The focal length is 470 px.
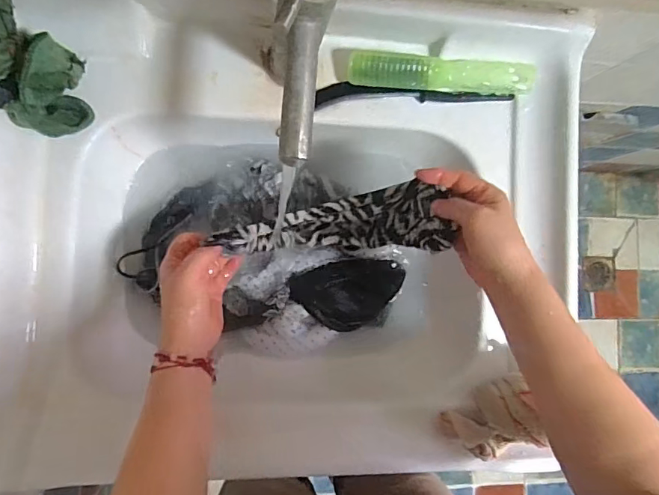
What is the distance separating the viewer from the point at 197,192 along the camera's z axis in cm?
55.1

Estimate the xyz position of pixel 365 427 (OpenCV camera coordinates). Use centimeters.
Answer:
(3.8, 19.4, 52.6)

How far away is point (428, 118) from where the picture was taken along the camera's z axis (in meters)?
0.537

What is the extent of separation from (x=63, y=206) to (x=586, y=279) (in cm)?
142.5

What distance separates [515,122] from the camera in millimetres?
531

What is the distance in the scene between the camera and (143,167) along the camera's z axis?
53.2 cm

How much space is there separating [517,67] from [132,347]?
0.523 metres

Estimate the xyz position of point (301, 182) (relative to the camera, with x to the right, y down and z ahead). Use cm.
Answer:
(-3.5, -7.9, 56.8)

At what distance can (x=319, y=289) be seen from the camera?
546 millimetres

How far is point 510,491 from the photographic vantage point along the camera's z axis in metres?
1.365

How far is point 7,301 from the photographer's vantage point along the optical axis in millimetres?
431

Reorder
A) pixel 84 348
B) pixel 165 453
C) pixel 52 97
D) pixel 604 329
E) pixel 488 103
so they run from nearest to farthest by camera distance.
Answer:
pixel 165 453
pixel 52 97
pixel 84 348
pixel 488 103
pixel 604 329

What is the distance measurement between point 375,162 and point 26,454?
1.526 feet

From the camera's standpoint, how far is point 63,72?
1.377ft

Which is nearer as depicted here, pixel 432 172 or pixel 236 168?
pixel 432 172

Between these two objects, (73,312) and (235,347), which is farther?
(235,347)

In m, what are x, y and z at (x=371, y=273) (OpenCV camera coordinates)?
(0.051, 0.031, 0.587)

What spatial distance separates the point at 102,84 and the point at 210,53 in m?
0.114

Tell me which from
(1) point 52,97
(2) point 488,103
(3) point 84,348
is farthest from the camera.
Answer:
(2) point 488,103

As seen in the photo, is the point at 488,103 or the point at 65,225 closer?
the point at 65,225

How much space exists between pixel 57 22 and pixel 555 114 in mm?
510

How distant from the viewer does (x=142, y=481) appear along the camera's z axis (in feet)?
1.197

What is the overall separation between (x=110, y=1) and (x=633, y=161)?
4.668ft
